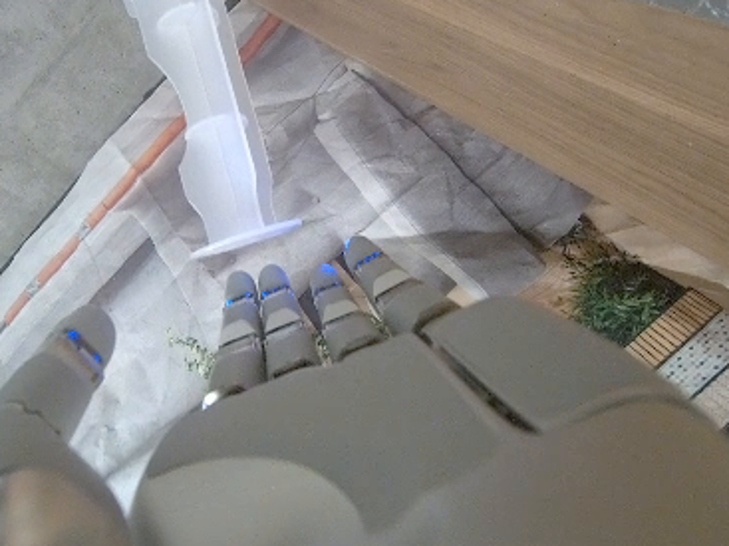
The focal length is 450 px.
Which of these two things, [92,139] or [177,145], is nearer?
[177,145]

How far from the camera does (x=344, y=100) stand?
27.67 inches

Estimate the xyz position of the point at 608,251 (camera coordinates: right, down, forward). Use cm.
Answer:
(24.7, -2.2, 52.4)

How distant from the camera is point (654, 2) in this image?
1.055 ft

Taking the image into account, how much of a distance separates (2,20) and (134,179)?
1.032 feet

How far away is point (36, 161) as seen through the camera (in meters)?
0.793

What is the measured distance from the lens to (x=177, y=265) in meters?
0.686

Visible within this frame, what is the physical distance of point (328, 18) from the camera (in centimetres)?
66.3

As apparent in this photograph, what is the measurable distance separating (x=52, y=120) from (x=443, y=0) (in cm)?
76.0

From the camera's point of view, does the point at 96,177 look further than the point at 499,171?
Yes

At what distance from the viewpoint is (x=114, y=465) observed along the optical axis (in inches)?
24.56

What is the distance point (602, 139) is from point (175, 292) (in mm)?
585

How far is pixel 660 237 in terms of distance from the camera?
1.710ft

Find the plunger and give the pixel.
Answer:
[221,110]

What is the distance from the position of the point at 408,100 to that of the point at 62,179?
735 mm

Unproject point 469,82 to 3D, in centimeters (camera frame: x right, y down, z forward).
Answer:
(11.5, -20.3, 53.9)

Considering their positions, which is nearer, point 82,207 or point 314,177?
point 314,177

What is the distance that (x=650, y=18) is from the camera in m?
0.333
